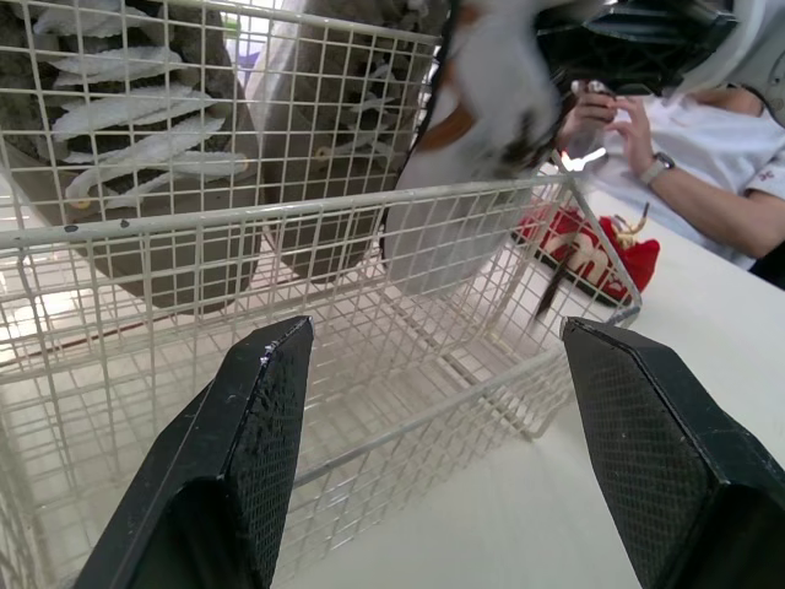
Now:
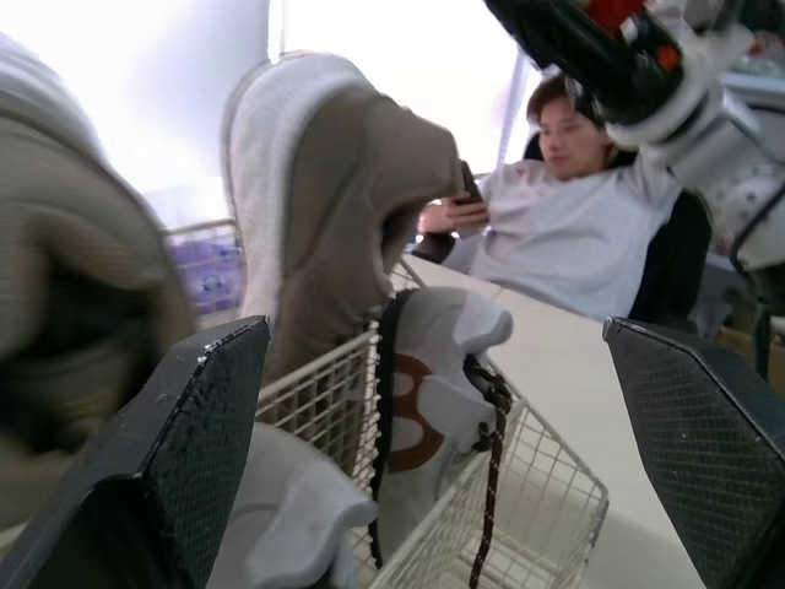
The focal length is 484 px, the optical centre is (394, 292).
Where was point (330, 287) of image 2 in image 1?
out of view
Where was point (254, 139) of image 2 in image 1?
out of view
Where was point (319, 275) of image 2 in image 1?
out of view
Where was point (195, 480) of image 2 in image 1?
on the gripper
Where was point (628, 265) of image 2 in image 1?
[761, 212]
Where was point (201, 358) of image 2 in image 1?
on the gripper
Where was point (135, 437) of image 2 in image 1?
on the gripper
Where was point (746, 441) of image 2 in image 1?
on the gripper
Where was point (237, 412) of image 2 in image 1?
on the gripper
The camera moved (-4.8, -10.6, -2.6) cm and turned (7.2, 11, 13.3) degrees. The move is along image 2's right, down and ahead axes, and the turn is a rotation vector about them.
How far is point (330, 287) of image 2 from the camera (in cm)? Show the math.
Match in image 1: out of view, so can't triangulate
Depth by eye ≈ 23.6 cm
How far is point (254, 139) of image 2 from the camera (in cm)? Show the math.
Match in image 1: out of view, so can't triangulate
Depth by eye ≈ 23.0 cm
